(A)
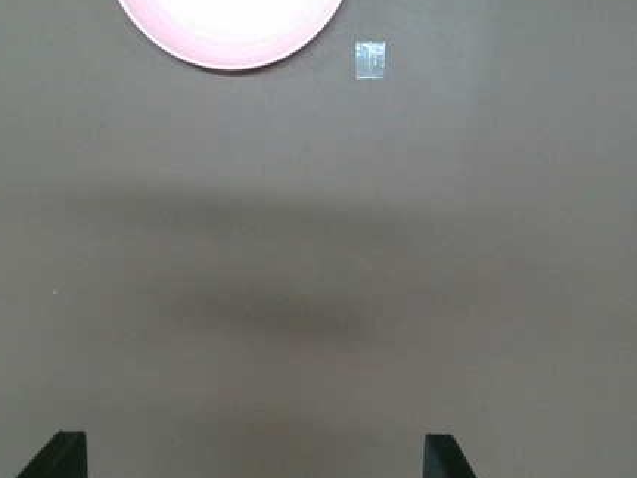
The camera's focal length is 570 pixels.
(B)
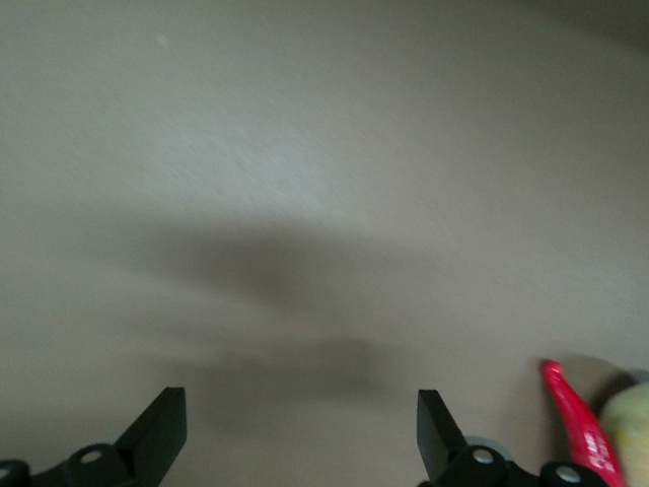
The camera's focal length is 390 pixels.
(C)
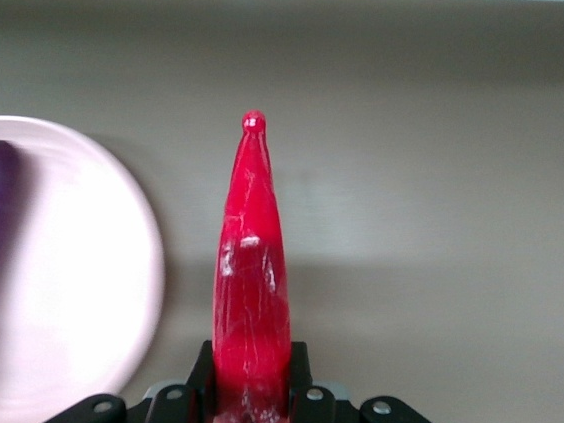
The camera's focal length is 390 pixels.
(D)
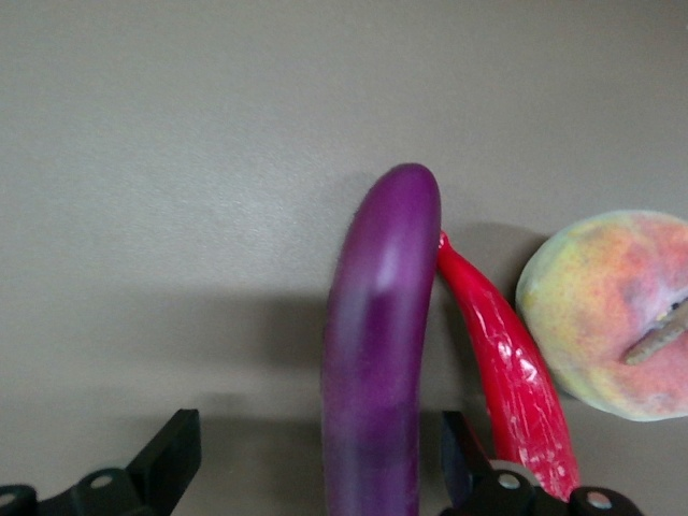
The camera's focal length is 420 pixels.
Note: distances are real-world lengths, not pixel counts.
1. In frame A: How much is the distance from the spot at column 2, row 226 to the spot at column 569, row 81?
0.508 m or so.
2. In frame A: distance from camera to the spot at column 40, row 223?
Somewhere near 0.495 m.
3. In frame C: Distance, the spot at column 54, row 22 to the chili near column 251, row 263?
Estimated: 0.261 m.
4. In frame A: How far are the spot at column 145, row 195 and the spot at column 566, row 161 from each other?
It's about 0.367 m.
